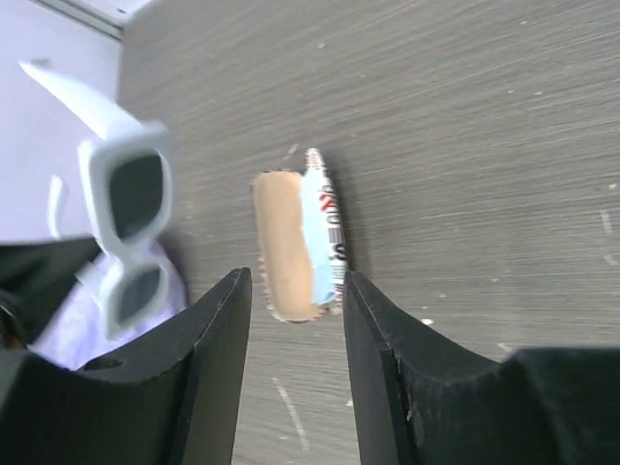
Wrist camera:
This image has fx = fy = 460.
### From this vantage point, how far off is the point at (x=211, y=448)?
A) 15.4 centimetres
B) 8.8 centimetres
C) 5.0 centimetres
D) 26.9 centimetres
B)

### distance camera the point at (x=556, y=38)
A) 11.2 centimetres
B) 19.8 centimetres
C) 35.0 centimetres
D) 6.3 centimetres
C)

### What's the distance from my viewpoint to the point at (x=613, y=27)?
A) 14.9 centimetres
B) 32.7 centimetres
C) 10.0 centimetres
D) 22.1 centimetres
B)

### Please report the distance between the lens and the point at (x=206, y=312).
A) 10.4 centimetres
B) 4.8 centimetres
C) 1.0 centimetres
D) 2.2 centimetres
A)

### The point at (x=366, y=334) is how far from the camera?
A) 2.9 centimetres
B) 4.3 centimetres
C) 9.7 centimetres
D) 6.5 centimetres
C)

